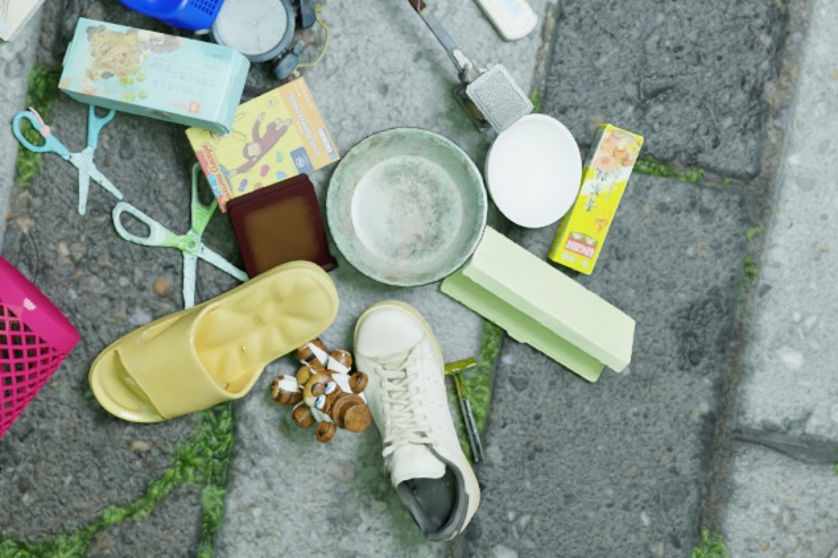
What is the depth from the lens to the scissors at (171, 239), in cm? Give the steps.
Opposite edges: (191, 167), (244, 281)
Real size across the view: about 12.7 cm
Apparent size = sqrt((244 - 191)^2 + (281 - 167)^2) = 126 px
Focal length: about 1210 px
Distance = focal length * real size / apparent size = 1210 * 12.7 / 126 = 122.0 cm
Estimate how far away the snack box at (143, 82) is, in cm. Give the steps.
Opposite edges: (65, 54), (242, 94)
Real size across the view: about 17.5 cm
Apparent size = sqrt((242 - 65)^2 + (94 - 54)^2) = 181 px
Distance = focal length * real size / apparent size = 1210 * 17.5 / 181 = 117.0 cm
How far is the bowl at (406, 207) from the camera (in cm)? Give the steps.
Opposite edges: (325, 206), (488, 206)
Real size across the view: about 16.0 cm
Apparent size = 488 - 325 = 163 px
Distance = focal length * real size / apparent size = 1210 * 16.0 / 163 = 118.8 cm
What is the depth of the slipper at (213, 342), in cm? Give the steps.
Opposite edges: (99, 402), (339, 295)
Real size across the view: about 25.6 cm
Apparent size = sqrt((339 - 99)^2 + (402 - 295)^2) = 263 px
Distance = focal length * real size / apparent size = 1210 * 25.6 / 263 = 117.8 cm
